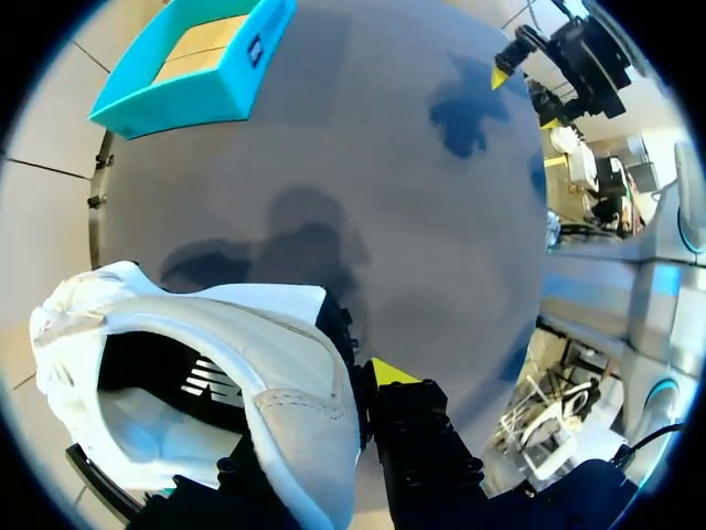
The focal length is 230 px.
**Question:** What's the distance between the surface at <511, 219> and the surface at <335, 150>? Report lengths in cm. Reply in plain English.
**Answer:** My estimate is 35.4 centimetres.

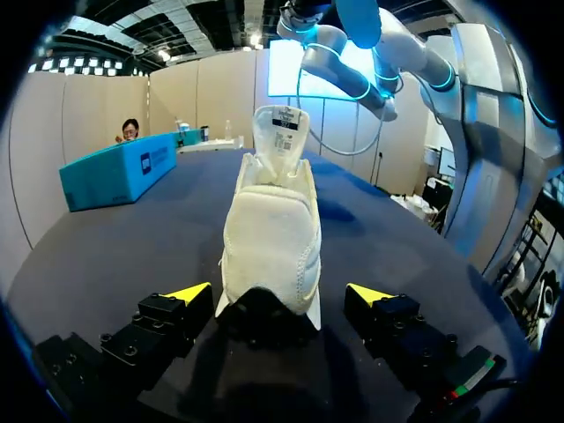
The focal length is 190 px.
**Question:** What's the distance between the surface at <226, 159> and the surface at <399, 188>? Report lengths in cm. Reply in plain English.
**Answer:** My estimate is 257.9 centimetres.

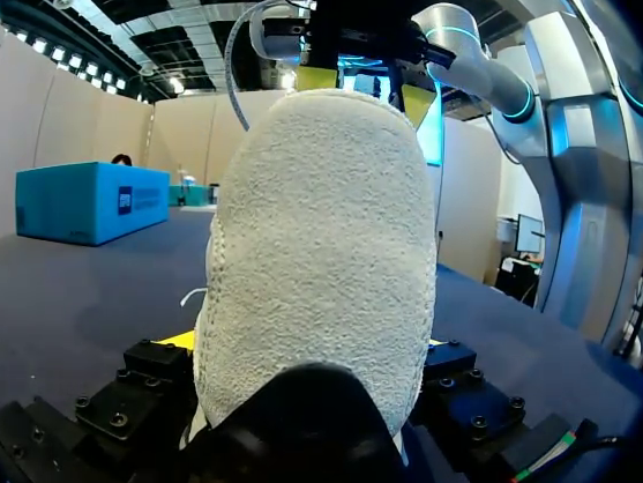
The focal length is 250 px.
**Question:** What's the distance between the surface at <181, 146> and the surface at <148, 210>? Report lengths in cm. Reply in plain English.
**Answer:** My estimate is 213.2 centimetres.

